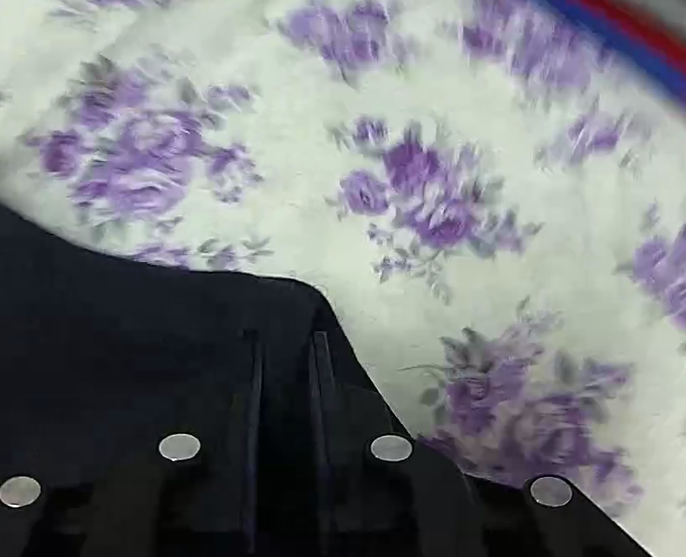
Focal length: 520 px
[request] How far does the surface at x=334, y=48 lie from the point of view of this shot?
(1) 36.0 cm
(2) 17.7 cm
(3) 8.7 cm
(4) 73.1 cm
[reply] (2) 17.7 cm
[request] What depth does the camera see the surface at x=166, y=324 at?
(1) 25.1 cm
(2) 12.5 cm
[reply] (2) 12.5 cm
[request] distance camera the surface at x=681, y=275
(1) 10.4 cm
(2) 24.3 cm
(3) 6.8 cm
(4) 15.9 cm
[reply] (4) 15.9 cm
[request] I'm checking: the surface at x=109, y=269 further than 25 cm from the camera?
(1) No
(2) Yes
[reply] (1) No
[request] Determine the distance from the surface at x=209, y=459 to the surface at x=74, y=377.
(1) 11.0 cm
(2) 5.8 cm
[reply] (2) 5.8 cm
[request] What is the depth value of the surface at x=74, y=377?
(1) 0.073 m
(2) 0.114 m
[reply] (2) 0.114 m
